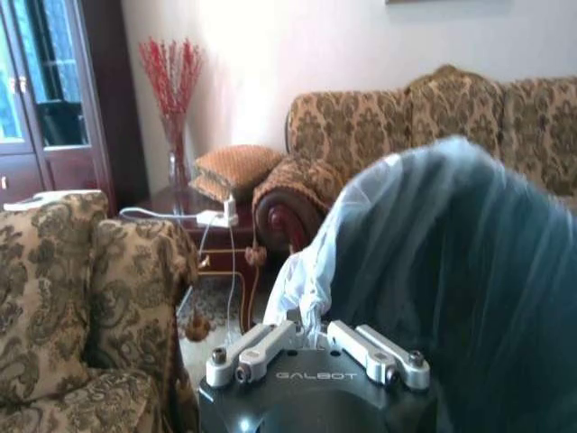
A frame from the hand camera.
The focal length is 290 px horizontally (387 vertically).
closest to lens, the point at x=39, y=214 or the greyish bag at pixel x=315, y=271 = the greyish bag at pixel x=315, y=271
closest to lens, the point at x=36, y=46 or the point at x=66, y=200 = the point at x=66, y=200
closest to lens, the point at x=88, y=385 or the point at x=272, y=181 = the point at x=88, y=385
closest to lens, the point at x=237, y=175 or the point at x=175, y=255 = the point at x=175, y=255
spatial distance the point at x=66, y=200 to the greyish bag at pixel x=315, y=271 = 87 centimeters
